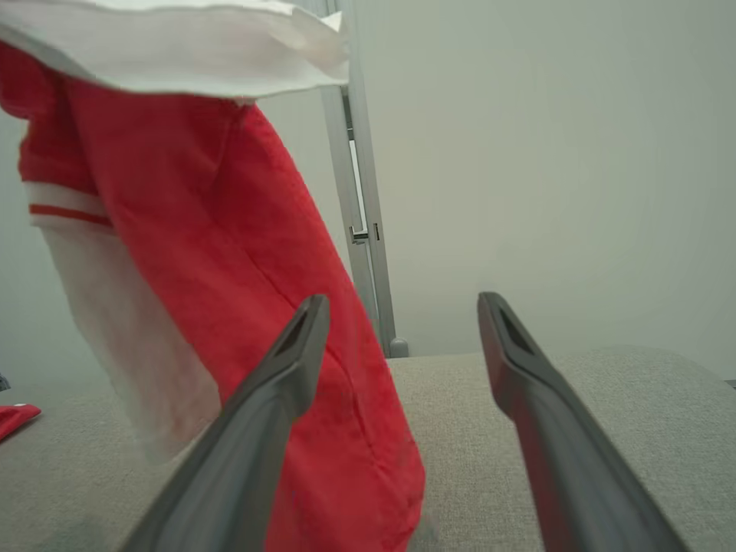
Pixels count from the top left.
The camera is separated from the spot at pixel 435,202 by 665 millimetres.
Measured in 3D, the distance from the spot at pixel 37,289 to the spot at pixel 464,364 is 846 millimetres.
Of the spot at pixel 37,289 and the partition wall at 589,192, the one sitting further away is the spot at pixel 37,289.
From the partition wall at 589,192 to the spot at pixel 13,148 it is 1012 millimetres.
